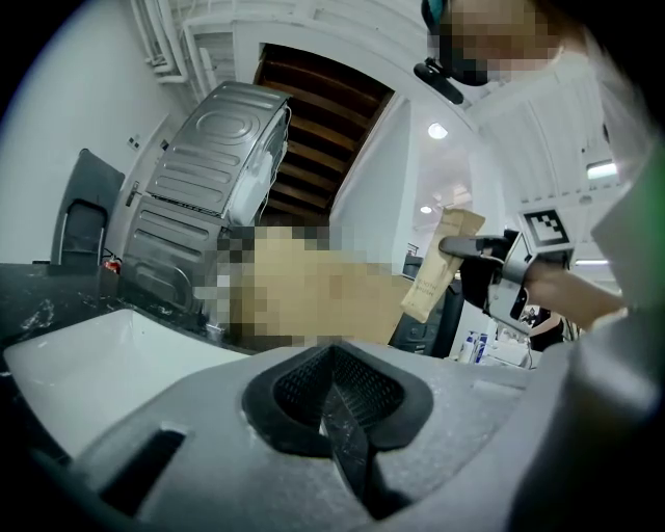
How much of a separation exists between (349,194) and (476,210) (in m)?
1.372

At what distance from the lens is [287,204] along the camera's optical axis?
2145 mm

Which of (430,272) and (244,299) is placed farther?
(244,299)

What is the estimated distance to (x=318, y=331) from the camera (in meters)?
0.439

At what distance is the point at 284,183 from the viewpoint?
190.7cm

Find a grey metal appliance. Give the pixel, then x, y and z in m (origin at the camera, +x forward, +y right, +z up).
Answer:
(214, 176), at (0.555, -0.532, 0.387)

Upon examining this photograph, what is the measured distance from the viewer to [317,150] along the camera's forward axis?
5.142ft

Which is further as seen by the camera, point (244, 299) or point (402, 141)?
point (402, 141)

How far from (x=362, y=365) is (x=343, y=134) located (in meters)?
1.982

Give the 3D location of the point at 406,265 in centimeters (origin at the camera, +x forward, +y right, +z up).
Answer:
(99.6, 49.5, -2.4)

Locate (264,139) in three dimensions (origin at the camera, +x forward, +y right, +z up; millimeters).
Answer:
(656, -356, 636)

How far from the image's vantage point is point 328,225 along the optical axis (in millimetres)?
2339

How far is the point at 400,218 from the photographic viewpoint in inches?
31.32

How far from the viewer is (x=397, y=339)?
2.966 ft

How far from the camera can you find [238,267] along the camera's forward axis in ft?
1.100

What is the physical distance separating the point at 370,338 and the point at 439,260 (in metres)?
0.368

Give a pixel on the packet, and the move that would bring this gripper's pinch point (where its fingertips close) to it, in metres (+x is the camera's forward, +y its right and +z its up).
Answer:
[439,266], offset (0.123, 0.169, 0.046)

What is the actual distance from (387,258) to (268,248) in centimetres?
60.9

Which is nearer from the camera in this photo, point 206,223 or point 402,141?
point 206,223
